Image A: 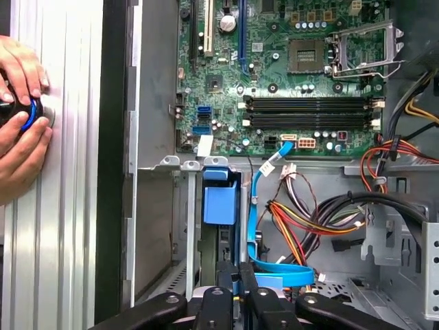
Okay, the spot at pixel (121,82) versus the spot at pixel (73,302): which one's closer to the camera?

The spot at pixel (121,82)

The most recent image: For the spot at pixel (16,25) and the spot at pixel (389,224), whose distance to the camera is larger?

The spot at pixel (16,25)

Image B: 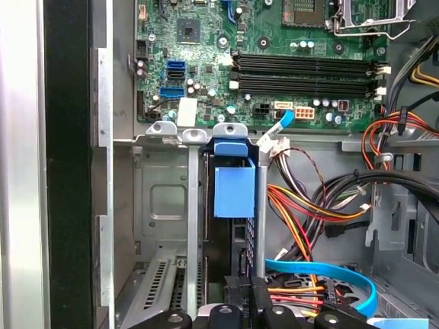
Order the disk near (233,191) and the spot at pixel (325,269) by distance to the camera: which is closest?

The disk near (233,191)

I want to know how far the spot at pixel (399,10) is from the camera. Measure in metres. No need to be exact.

0.28 metres

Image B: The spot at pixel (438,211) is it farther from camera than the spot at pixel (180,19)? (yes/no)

No

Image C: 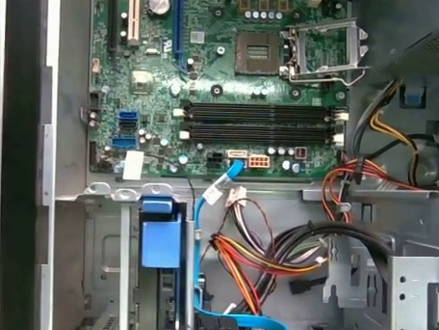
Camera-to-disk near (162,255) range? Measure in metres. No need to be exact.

0.22 metres

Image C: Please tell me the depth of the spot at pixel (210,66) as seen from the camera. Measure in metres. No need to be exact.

0.37 metres

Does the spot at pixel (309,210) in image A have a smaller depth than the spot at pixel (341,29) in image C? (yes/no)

Yes

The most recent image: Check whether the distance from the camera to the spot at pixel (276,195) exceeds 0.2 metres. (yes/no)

Yes

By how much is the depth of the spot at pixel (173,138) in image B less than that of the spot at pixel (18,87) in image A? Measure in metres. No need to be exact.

0.18 metres

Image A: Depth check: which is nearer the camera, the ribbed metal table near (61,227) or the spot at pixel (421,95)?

The spot at pixel (421,95)

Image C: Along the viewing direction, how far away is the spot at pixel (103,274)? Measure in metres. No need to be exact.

0.36 metres

